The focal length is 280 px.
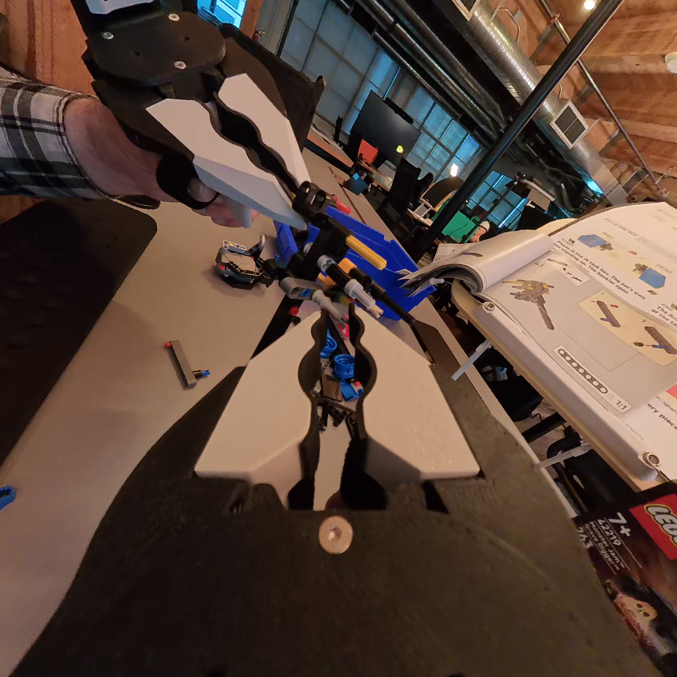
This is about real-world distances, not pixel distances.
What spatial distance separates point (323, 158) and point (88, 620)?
2106mm

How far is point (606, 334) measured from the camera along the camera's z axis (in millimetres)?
306

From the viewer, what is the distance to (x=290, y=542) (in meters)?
0.048

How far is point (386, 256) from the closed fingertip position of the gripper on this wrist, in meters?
0.608

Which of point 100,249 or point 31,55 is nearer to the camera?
point 100,249

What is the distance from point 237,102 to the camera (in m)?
0.160

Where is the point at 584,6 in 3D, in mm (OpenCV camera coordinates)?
(2768, -3733, 3197)

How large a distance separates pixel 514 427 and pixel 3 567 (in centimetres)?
66.6

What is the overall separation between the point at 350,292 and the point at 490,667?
11.9cm

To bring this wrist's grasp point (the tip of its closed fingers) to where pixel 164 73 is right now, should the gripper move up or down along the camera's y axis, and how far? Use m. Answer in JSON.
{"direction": "up", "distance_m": 0.128}

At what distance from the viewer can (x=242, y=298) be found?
0.398m

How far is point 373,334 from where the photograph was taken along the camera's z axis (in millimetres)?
111

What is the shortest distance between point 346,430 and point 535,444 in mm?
2427

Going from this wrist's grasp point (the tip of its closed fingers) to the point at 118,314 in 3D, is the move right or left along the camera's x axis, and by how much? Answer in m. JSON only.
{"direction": "left", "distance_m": 0.215}

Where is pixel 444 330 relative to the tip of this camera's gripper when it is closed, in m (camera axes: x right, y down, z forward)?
(0.280, -0.005, 0.596)

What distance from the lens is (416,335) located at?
640 mm

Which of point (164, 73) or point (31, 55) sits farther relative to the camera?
point (31, 55)

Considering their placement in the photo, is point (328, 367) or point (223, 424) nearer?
point (223, 424)

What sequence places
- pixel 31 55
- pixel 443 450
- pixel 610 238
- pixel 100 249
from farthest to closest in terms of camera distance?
pixel 31 55
pixel 610 238
pixel 100 249
pixel 443 450

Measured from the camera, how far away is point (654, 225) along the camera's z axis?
39.0 centimetres

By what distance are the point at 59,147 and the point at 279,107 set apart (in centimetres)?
17.9

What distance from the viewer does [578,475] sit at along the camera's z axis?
1.131 m

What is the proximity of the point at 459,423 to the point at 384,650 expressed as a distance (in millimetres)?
49

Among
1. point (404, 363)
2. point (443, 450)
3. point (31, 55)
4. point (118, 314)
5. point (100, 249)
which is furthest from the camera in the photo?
point (31, 55)

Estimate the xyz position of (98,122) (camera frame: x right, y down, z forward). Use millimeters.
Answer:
(-166, -149, 196)

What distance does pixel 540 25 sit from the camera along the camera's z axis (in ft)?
13.029

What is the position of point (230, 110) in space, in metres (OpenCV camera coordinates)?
(-0.060, -0.127, 0.158)
